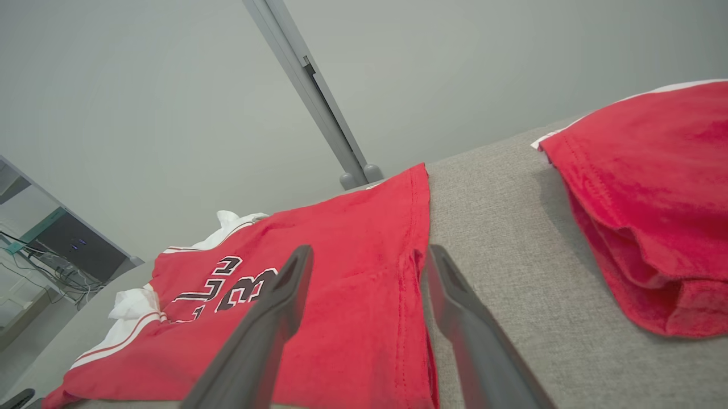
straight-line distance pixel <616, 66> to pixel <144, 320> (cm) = 79.2
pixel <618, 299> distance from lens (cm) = 13.0
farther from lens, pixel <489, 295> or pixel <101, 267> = pixel <101, 267>
